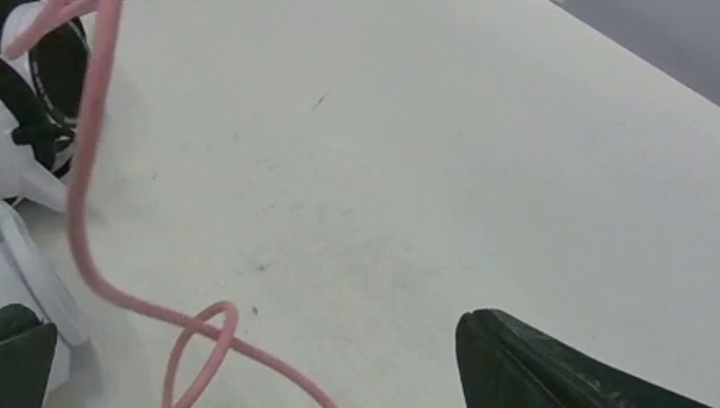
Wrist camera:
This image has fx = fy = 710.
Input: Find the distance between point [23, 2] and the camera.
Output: 14.7 in
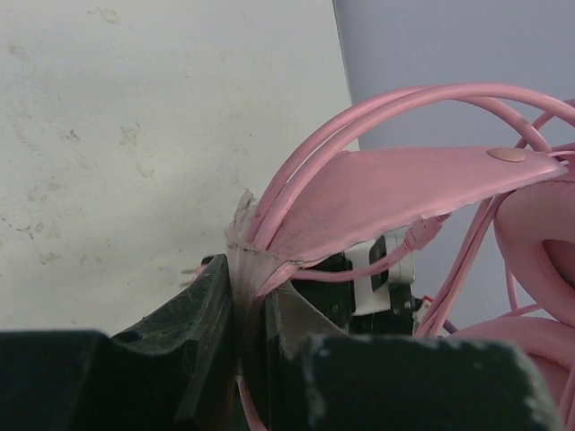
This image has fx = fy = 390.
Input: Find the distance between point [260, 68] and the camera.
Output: 25.3 in
